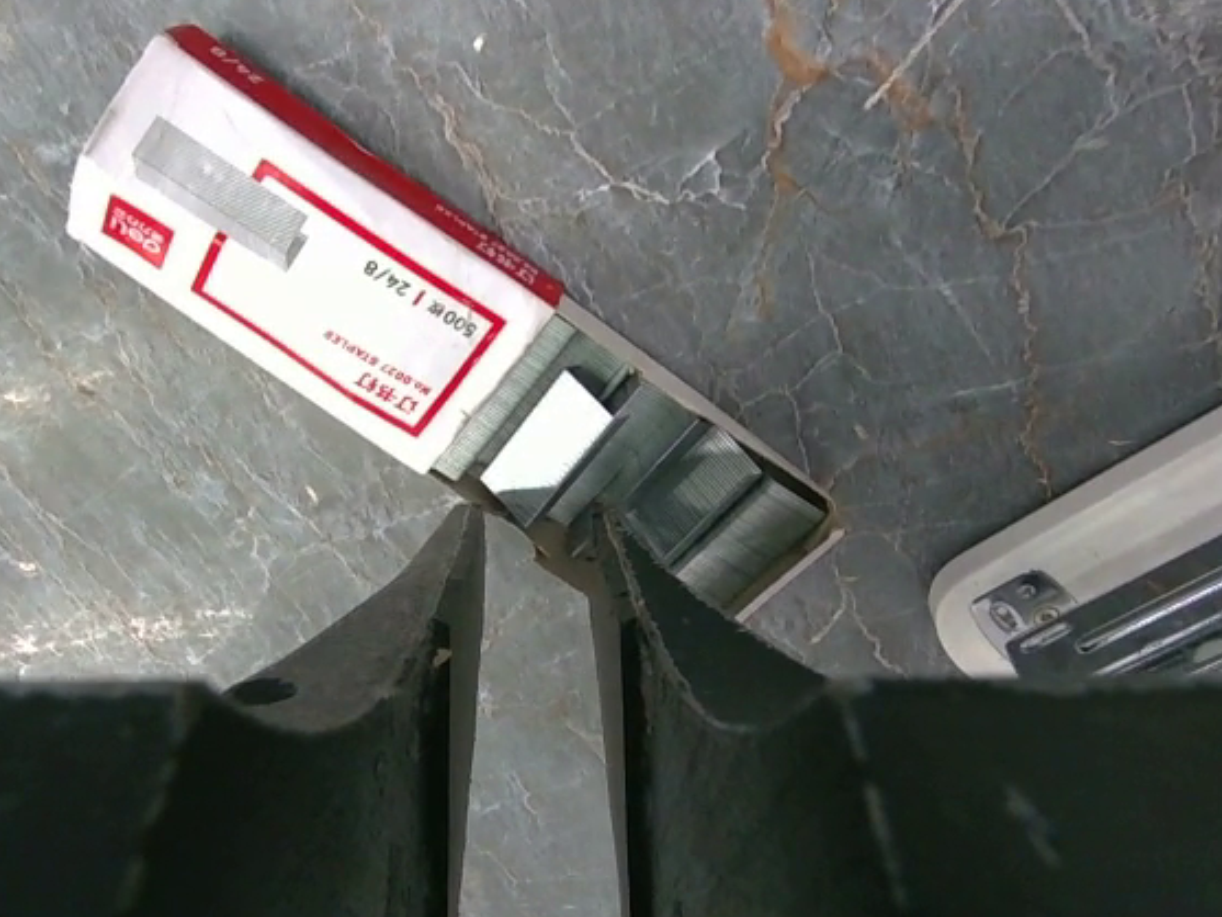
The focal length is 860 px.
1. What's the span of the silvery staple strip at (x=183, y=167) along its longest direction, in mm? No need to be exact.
28
